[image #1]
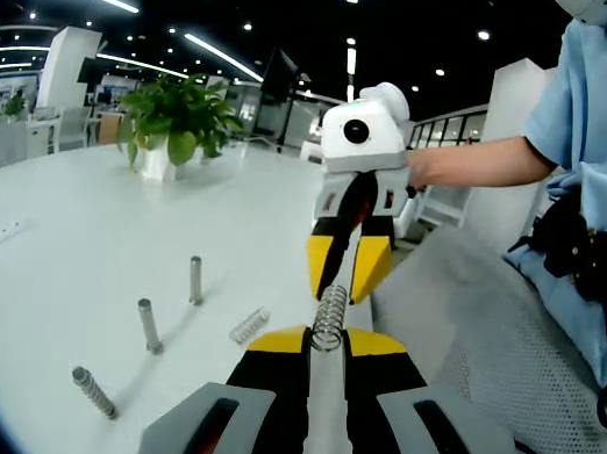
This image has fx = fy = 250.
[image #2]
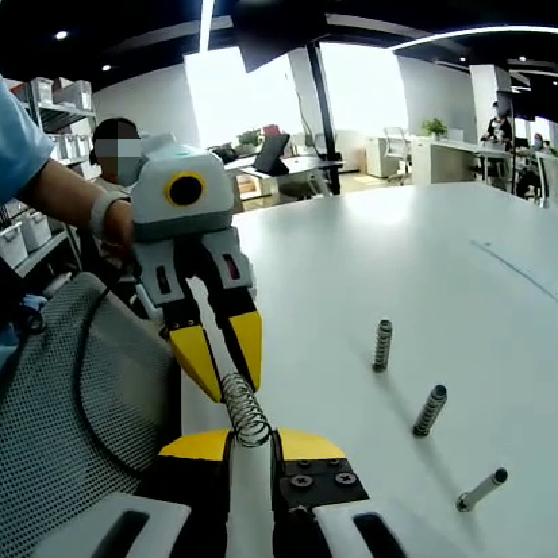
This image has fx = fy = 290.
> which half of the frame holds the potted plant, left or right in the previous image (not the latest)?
Left
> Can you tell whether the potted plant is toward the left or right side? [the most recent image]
Right
